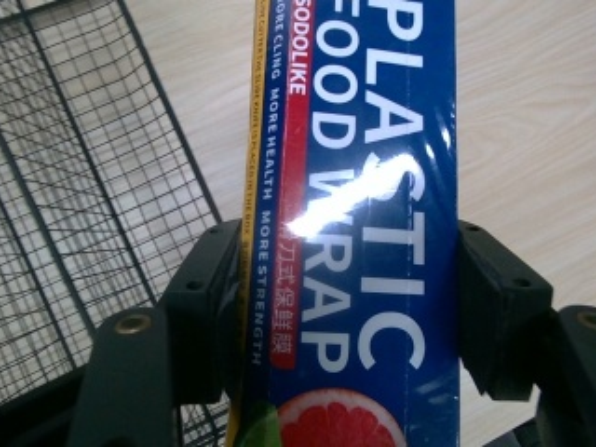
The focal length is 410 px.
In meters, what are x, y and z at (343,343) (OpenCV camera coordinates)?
(0.009, 0.024, 0.080)

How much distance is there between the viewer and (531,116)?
0.37m

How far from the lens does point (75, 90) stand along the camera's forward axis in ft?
1.05

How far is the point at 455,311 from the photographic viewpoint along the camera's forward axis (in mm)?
83

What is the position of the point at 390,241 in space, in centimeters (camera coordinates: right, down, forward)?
(2.0, 0.4, 8.6)

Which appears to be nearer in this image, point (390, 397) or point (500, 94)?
point (390, 397)

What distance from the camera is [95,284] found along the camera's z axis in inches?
12.39

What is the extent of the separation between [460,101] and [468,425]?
0.29 metres

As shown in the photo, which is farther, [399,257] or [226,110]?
[226,110]

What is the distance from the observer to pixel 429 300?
84mm

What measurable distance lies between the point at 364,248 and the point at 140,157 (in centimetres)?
28.4

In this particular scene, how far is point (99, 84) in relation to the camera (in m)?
0.32

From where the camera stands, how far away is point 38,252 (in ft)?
1.02

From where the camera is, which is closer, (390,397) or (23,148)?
(390,397)

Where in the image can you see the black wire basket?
[27, 215]

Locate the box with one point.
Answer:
[364, 231]

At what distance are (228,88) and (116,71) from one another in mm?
90

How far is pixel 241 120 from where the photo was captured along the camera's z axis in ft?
1.10

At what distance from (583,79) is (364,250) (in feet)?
1.38
